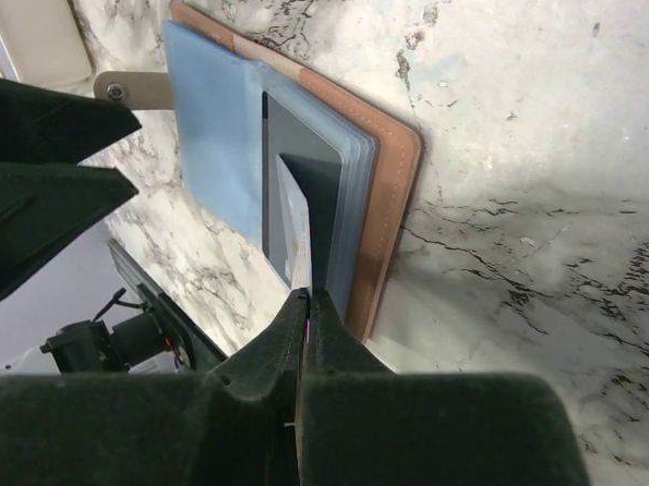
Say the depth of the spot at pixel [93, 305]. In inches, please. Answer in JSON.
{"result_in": 32.7}
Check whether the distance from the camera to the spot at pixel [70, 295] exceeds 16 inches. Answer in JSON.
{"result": true}
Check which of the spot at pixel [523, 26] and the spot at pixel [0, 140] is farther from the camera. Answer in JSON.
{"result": "spot at pixel [0, 140]"}
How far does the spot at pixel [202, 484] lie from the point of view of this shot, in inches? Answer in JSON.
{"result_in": 1.4}
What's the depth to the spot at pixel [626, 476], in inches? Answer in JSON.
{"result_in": 4.4}
